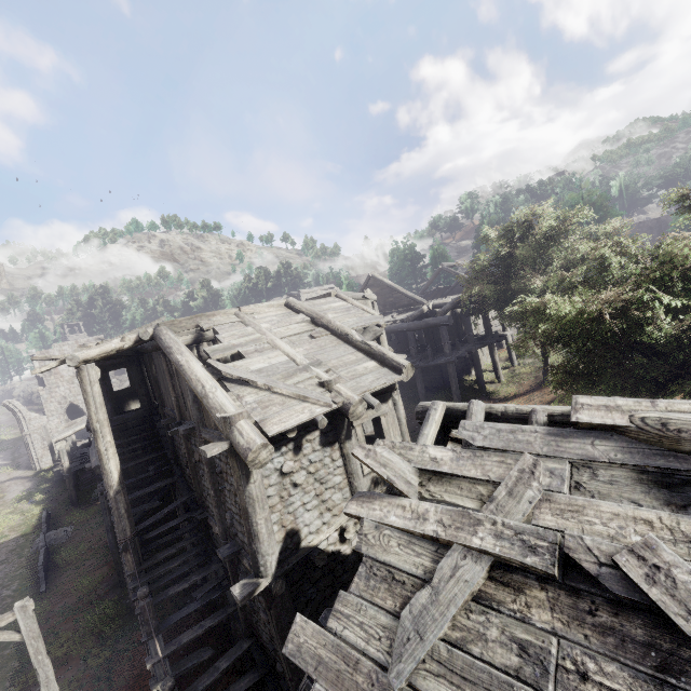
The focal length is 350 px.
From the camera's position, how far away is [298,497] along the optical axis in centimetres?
781

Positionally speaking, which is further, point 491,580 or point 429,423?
point 429,423

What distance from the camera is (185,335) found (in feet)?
50.7

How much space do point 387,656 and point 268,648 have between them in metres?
7.37

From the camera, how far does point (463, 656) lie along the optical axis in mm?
2900

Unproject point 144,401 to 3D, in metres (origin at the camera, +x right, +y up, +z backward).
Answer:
(-8.39, -2.32, -14.40)

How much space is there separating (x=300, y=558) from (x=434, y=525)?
16.0 ft

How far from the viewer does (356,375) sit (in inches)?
369

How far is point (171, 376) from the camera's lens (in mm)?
10781

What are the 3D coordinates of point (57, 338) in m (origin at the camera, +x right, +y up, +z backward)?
(-60.22, 1.47, -72.31)

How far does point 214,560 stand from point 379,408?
7.38 metres

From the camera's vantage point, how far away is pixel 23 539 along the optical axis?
21.0 metres

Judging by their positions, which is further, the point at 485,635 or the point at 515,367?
the point at 515,367

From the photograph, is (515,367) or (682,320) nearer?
(682,320)

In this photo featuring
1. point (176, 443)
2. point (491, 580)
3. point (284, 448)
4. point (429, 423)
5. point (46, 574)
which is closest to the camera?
point (491, 580)

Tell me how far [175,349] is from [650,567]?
10112mm

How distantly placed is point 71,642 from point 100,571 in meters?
4.23

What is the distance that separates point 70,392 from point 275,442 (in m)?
36.1

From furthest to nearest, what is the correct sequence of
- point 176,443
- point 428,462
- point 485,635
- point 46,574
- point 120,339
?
point 46,574, point 176,443, point 120,339, point 428,462, point 485,635

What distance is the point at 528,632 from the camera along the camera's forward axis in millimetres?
2867

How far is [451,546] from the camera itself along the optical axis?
363 centimetres

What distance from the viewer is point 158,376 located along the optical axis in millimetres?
12492

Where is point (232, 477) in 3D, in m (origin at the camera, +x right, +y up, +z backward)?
(-2.57, -3.01, -7.87)
